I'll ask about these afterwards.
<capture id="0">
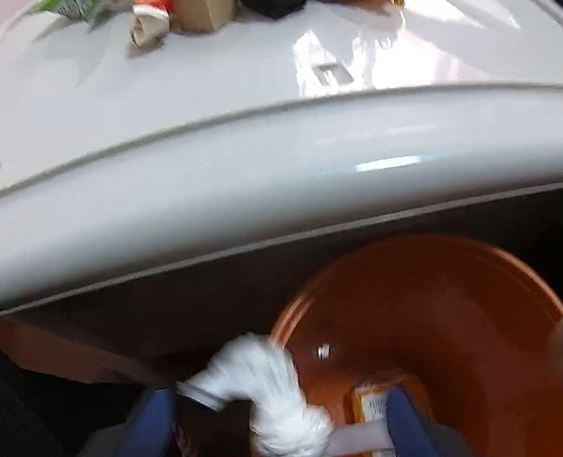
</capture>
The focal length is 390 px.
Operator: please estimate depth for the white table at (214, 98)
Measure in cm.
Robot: Approximately 21.1cm.
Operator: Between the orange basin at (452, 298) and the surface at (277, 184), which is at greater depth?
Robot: The orange basin at (452, 298) is further away.
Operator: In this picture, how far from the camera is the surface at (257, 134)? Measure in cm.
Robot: 19.2cm from the camera.
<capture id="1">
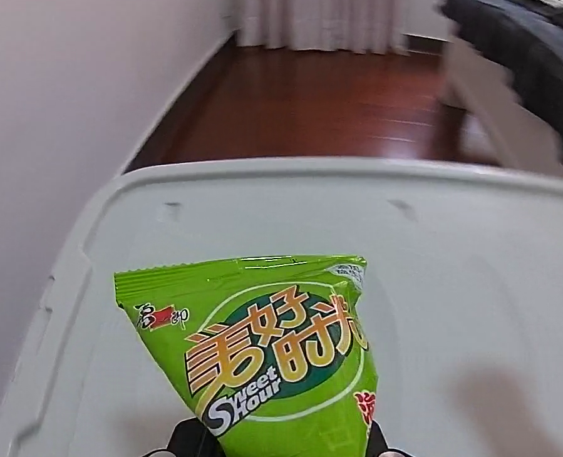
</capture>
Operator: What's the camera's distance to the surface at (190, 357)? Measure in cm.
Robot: 8.4cm.
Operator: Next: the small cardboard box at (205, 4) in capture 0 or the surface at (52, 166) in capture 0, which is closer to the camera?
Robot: The nearer one is the surface at (52, 166) in capture 0.
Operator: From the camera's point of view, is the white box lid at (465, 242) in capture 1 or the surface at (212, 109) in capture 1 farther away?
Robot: I'd go with the surface at (212, 109) in capture 1.
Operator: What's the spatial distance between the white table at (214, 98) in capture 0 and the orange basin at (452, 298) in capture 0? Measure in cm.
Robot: That's roughly 22.2cm.
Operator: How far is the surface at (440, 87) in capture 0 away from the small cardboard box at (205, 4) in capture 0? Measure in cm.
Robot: Straight line: 17.2cm.
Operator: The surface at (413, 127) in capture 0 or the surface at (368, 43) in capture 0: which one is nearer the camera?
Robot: The closer one is the surface at (413, 127) in capture 0.
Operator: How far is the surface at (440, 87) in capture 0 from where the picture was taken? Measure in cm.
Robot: About 20.7cm.
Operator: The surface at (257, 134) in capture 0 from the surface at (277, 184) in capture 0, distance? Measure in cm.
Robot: Estimated: 3.8cm.
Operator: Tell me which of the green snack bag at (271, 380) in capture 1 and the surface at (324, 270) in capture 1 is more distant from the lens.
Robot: The surface at (324, 270) in capture 1.
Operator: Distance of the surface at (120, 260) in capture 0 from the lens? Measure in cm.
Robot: About 16.3cm from the camera.
